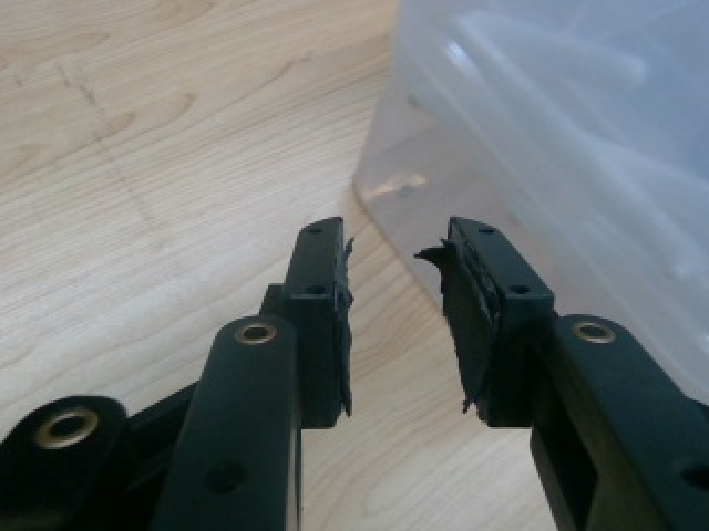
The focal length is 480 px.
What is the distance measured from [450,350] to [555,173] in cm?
11.0

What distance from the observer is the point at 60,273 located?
21.4 centimetres

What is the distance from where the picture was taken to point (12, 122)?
23.8cm

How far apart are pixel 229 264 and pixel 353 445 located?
0.101m

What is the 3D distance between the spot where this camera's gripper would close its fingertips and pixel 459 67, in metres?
0.090

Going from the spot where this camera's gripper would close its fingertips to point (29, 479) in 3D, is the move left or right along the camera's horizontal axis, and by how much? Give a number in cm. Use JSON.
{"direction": "left", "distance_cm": 4.2}

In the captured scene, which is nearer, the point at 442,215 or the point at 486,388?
the point at 486,388

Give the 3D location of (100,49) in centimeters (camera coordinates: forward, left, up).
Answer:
(26.7, 14.0, 12.0)

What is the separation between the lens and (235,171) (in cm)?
25.3

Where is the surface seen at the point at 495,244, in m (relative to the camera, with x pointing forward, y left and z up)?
(0.098, -0.029, 0.004)

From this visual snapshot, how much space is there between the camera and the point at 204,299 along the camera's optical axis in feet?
0.726

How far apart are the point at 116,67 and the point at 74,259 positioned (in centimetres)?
11.6

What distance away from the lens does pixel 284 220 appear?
0.809ft

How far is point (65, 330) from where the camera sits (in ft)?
0.670

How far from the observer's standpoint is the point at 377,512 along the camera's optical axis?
0.651ft

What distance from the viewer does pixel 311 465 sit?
20.1 cm

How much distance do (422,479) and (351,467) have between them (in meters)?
0.032

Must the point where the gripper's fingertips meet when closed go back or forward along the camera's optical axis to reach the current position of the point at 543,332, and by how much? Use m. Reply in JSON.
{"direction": "back", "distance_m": 0.029}

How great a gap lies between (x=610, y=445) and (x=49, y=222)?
0.793ft

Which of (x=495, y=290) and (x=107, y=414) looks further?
(x=495, y=290)

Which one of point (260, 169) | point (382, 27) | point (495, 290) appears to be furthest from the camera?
point (382, 27)

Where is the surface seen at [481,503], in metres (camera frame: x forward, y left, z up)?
(0.208, -0.056, -0.104)

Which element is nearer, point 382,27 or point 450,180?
point 450,180

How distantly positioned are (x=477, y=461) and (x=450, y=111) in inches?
5.97

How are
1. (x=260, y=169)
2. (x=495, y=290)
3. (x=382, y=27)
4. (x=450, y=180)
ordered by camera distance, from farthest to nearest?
(x=382, y=27) > (x=260, y=169) > (x=450, y=180) > (x=495, y=290)

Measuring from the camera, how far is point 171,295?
219 millimetres

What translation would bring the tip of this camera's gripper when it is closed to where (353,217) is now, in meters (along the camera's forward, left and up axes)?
(0.148, 0.007, 0.021)
